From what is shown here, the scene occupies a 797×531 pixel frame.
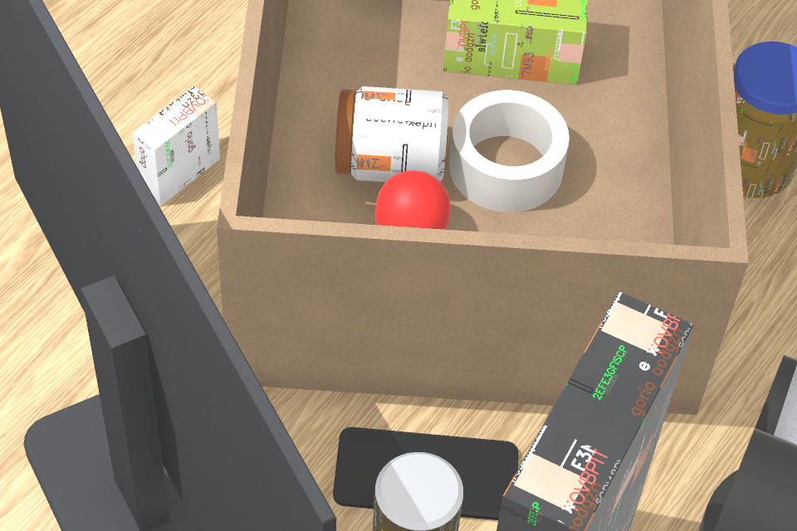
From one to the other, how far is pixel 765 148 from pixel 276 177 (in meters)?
0.443

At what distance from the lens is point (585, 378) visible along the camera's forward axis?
1191 mm

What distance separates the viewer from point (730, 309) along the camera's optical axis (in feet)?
4.577

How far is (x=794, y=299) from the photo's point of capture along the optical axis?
1599mm

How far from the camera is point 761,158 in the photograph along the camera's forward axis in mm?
1611

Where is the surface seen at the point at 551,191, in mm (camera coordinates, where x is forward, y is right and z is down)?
(1643, 140, -68)

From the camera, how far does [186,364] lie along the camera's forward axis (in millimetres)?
1130

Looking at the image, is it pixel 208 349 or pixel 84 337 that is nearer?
pixel 208 349

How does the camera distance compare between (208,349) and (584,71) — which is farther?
(584,71)

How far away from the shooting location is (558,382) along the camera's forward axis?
1.494 m

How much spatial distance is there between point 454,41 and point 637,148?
0.658 feet

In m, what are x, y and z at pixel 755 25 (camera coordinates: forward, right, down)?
(1.796, 0.357, -0.241)

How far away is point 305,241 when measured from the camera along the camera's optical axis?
4.437 feet

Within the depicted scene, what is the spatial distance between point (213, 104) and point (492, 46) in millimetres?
282

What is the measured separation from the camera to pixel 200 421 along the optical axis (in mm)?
1158

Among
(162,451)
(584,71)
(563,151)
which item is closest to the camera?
(162,451)

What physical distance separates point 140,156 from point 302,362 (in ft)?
0.836
